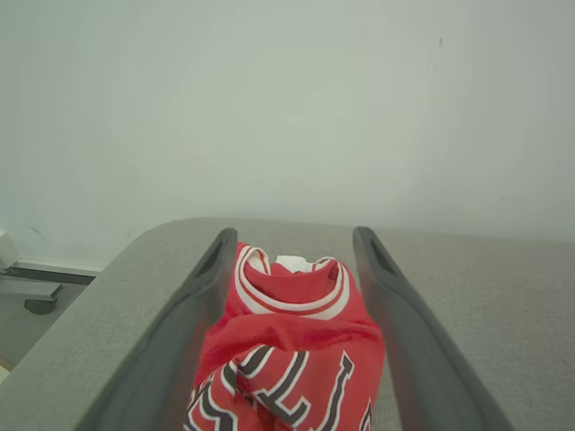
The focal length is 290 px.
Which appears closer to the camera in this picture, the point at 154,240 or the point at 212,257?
the point at 212,257

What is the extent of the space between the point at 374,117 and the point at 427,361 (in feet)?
1.571

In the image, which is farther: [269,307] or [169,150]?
[169,150]

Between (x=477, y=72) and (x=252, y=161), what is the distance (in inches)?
15.35

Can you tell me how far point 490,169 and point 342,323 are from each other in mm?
466

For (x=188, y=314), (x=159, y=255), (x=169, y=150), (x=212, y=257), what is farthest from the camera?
(x=169, y=150)

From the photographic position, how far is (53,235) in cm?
72.4

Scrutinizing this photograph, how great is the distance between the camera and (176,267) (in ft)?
1.207

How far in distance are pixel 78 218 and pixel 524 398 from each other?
841mm

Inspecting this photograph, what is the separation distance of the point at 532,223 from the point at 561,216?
52mm

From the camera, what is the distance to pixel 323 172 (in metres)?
0.539

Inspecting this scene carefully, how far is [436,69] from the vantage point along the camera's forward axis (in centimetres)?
43.7

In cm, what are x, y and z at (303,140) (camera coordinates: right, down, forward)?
(2.9, -13.2, 51.8)

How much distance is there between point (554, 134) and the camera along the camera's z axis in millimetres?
454

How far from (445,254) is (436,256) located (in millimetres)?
17

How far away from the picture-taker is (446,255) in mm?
367

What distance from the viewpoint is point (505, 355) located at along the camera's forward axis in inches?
9.43

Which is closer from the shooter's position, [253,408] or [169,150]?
[253,408]

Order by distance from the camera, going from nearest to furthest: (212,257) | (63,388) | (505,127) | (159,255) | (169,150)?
1. (212,257)
2. (63,388)
3. (159,255)
4. (505,127)
5. (169,150)

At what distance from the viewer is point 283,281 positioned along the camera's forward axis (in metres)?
0.206

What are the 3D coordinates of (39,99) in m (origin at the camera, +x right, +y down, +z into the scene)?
(-0.475, -0.224, 0.549)

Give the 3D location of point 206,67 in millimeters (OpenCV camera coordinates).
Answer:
(-133, -244, 484)

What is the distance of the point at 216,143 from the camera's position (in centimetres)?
54.3
